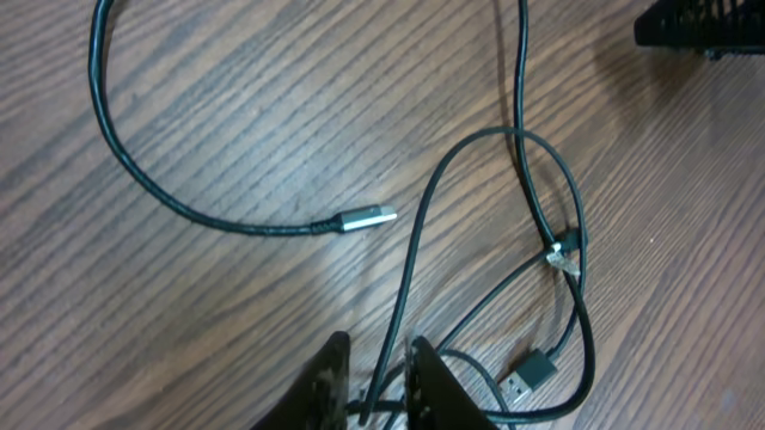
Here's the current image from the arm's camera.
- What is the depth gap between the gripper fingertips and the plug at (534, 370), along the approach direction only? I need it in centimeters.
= 8.0
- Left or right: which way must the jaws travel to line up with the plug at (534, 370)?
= right
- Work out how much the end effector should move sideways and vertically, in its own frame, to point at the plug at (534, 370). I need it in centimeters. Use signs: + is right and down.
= 8.2, 9.5
